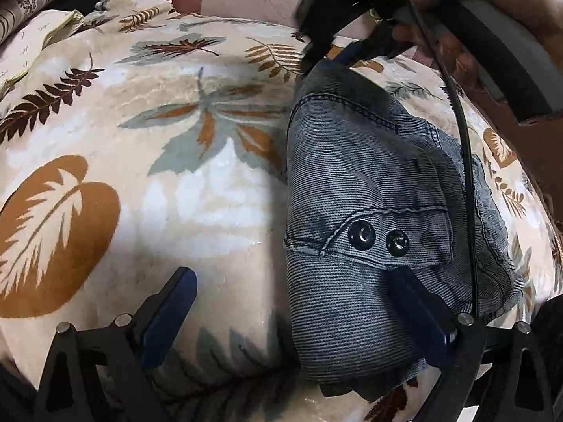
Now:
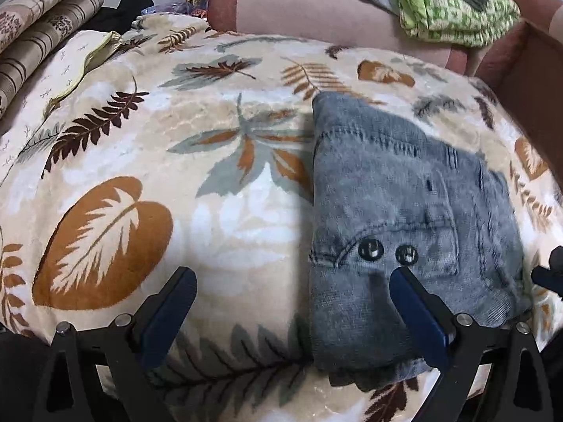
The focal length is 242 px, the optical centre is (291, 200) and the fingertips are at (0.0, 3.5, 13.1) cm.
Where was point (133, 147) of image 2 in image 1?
[82, 124]
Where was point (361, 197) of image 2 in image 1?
[347, 174]
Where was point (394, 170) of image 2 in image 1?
[380, 146]
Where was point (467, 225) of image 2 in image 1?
[457, 209]
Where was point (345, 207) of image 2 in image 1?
[330, 184]
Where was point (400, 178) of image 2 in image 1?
[387, 155]
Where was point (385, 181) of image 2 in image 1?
[370, 158]
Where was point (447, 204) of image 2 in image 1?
[438, 187]
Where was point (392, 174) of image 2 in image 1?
[378, 150]
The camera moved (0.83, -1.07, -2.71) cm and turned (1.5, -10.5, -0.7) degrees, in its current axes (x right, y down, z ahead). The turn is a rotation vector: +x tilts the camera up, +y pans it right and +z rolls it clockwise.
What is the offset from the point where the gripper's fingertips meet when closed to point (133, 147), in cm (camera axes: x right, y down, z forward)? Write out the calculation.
Match in image 1: (82, 124)
Lens distortion: too large to triangulate
Estimated depth ≈ 20.7 cm
Right of the camera ≈ -16.3 cm
Down from the camera ≈ -5.5 cm
From the fingertips = (right, down, depth) − fingertips = (-16.3, -5.5, 20.7) − (0.0, 3.5, 13.1) = (-16.3, -9.0, 7.6) cm
Would the fingertips close on that exact spot? no
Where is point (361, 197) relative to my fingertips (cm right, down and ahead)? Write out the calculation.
Match in image 1: (347, 174)
Lens distortion: small
Without the rotation = (347, 174) rotated by (-1.5, 10.5, 0.7) degrees = (396, 180)
Shift in x = 396 − 361 = 35 px
Pixels from centre = 396 − 291 = 105 px
Depth = (focal length × move right − pixels from centre × move ahead) ÷ shift = (242 × 0.83 − 105 × (-2.71)) ÷ 35 = (200.86 − (-284.55)) ÷ 35 = 485.41 ÷ 35 = 13.9 cm
Right of the camera ≈ 4.2 cm
Down from the camera ≈ -0.2 cm
From the fingertips = (right, down, depth) − fingertips = (4.2, -0.2, 13.9) − (0.0, 3.5, 13.1) = (4.2, -3.7, 0.8) cm
Would the fingertips close on that exact spot? no
